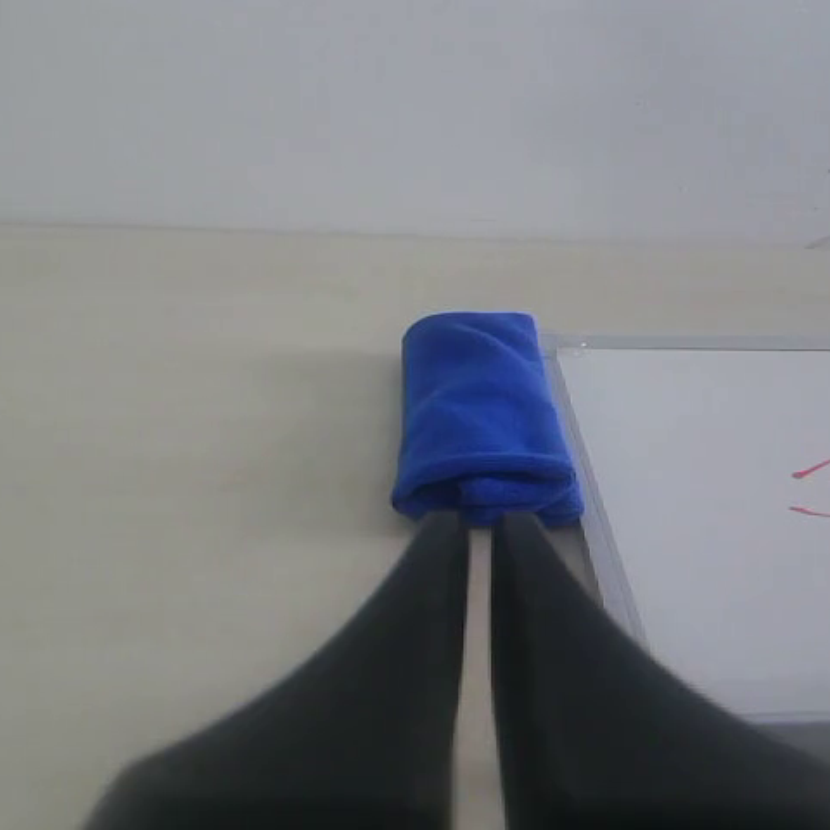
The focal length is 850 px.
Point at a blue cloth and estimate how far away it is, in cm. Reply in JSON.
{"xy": [483, 445], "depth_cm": 39.4}
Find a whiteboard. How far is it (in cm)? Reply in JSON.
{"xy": [825, 519], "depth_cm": 42.0}
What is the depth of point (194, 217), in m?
0.666
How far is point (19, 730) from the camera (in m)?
0.304
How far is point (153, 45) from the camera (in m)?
0.584
